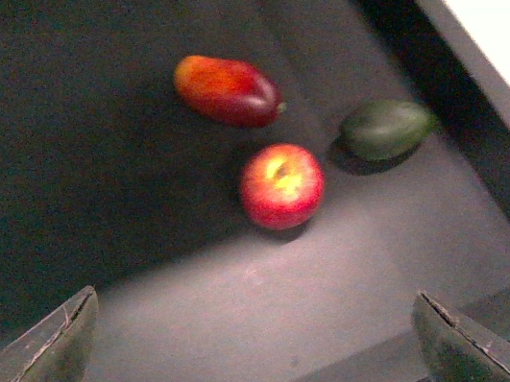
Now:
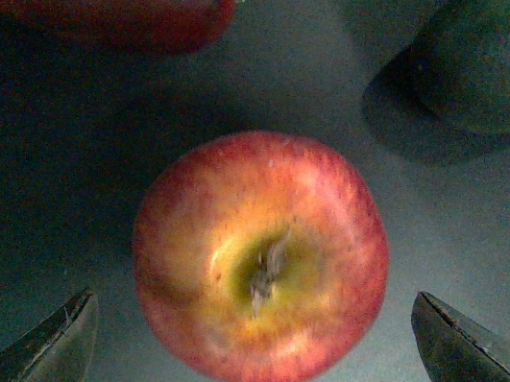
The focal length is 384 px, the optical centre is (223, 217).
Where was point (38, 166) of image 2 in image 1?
[199, 163]
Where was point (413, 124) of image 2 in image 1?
[347, 160]
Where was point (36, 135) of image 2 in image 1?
[200, 153]
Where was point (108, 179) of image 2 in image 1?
[224, 170]
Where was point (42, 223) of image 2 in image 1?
[198, 183]
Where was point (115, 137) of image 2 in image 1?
[229, 155]
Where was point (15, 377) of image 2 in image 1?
on the gripper
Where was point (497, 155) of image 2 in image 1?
[384, 174]
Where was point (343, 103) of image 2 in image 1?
[318, 150]
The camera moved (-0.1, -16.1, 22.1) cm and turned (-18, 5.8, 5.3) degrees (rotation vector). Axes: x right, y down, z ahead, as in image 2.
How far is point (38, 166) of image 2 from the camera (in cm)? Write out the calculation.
In image 1: (199, 163)
Lens distortion: small
With the camera's turn undone = (199, 163) rotated by (18, -5.8, -5.3) degrees = (143, 33)
Disparity in y = 33 − 166 = -133 px
Pixels from centre = 33 − 217 = -184 px
Depth = (focal length × move down − pixels from centre × move ahead) / disparity = (384 × (-16.1) − (-184) × 22.1) / (-133) = (-6182.4 − (-4066.4)) / (-133) = -2116 / (-133) = 15.9 cm
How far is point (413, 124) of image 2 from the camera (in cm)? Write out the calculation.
In image 1: (347, 160)
Lens distortion: small
With the camera's turn undone = (347, 160) rotated by (18, -5.8, -5.3) degrees = (304, 19)
Disparity in x = 304 − 413 = -109 px
Pixels from centre = 304 − 223 = 81 px
Depth = (focal length × move right − pixels from centre × move ahead) / disparity = (384 × (-0.1) − 81 × 22.1) / (-109) = (-38.4 − 1790.1) / (-109) = -1828.5 / (-109) = 16.8 cm
